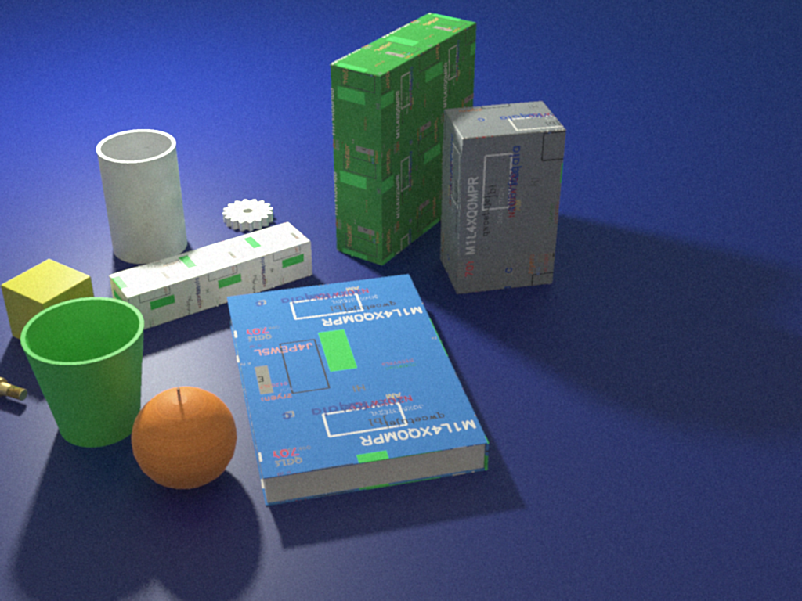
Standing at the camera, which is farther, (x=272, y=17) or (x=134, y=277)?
(x=272, y=17)

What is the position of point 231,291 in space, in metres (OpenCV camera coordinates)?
(-0.156, -0.008, 1.009)

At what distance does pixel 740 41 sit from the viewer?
5.269 ft

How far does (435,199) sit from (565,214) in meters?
0.145

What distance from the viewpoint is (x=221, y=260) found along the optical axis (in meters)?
1.003

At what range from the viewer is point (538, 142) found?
3.137ft

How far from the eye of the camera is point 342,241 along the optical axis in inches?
42.61

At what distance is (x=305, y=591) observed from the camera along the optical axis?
0.720 meters

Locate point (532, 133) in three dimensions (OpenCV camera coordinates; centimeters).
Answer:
(11.4, -14.5, 95.0)

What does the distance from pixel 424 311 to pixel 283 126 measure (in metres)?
0.483

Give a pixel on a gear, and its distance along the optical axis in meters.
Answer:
(247,215), 1.133 meters

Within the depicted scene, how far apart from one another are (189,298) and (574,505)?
0.402 metres

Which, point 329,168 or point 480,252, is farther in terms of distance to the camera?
point 329,168

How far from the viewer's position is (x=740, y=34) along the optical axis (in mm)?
1632

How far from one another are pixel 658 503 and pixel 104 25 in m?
1.218

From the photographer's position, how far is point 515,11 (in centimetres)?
172.1

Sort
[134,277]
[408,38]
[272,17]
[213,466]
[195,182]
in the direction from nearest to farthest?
[213,466] → [134,277] → [408,38] → [195,182] → [272,17]

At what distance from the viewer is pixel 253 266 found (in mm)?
1010
